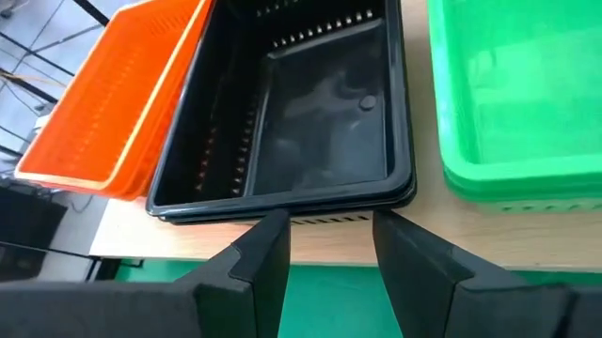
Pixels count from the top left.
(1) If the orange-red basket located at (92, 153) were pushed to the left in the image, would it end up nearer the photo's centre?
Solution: no
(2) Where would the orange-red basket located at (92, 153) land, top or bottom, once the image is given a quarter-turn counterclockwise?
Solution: bottom
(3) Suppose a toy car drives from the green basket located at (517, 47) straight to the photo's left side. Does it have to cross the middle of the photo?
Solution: yes
